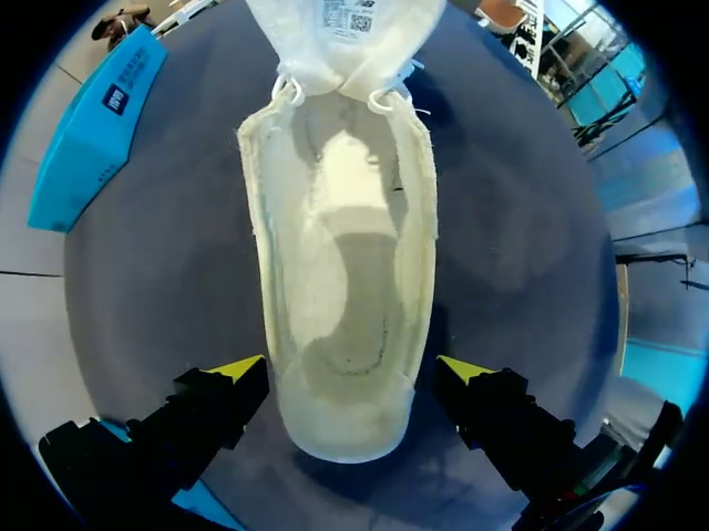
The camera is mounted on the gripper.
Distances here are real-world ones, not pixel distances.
From point (184, 156) to point (236, 183) it is 10 cm.
The distance from the camera to point (184, 156) comes out to 19 cm.
Point (474, 233) and point (491, 276) are 4 cm apart.
Point (434, 347) lies at a distance from point (365, 292) of about 7 cm.
